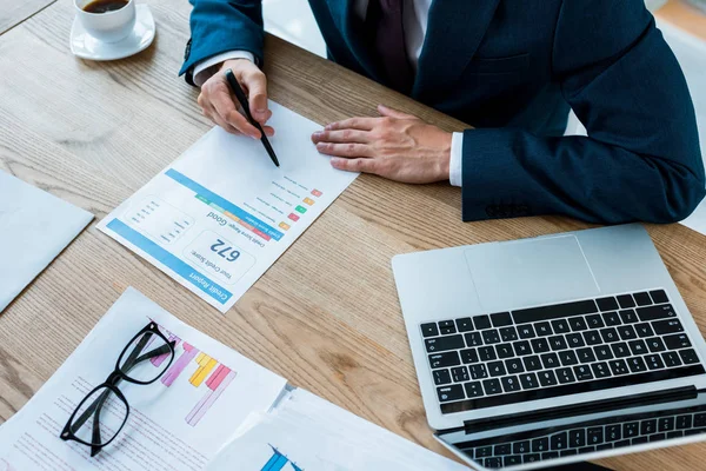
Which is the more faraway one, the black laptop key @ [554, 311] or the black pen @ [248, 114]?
black pen

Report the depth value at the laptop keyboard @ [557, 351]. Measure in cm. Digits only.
92.8

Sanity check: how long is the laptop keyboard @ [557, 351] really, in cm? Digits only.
25.3

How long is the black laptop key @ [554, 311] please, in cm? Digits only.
8.3

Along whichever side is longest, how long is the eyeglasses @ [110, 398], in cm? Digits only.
13.2

